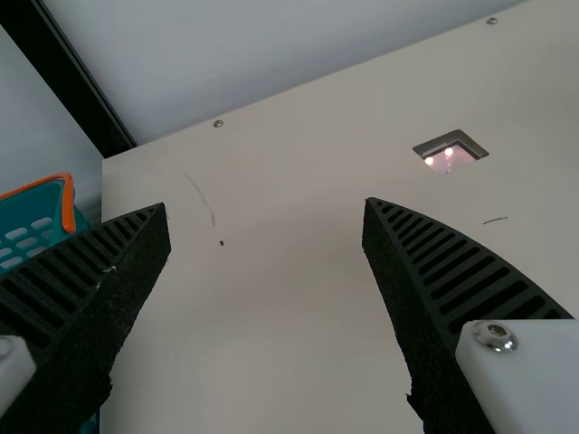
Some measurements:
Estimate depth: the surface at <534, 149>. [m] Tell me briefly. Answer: Measured from the camera, the surface at <534, 149> is 0.372 meters away.
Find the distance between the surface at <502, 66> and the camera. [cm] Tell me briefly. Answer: The surface at <502, 66> lies at roughly 47.4 centimeters from the camera.
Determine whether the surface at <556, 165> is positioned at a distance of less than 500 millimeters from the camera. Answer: yes
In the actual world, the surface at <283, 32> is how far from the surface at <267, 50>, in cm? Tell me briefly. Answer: Between the surface at <283, 32> and the surface at <267, 50>, the distance is 3.5 centimeters.
